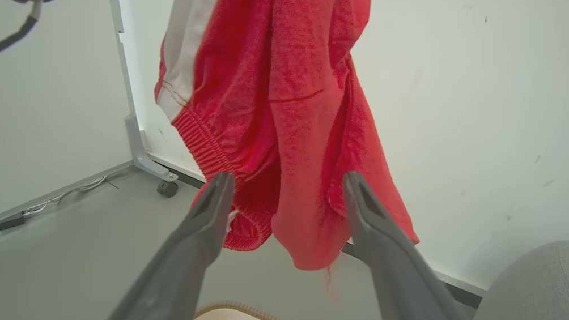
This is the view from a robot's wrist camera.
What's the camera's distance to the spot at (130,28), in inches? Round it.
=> 34 in
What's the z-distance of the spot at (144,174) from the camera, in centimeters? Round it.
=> 104 cm
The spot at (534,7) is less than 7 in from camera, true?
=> no
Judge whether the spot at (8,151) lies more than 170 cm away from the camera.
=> no
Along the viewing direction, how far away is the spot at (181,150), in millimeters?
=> 943 mm
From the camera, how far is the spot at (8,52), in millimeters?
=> 655 mm
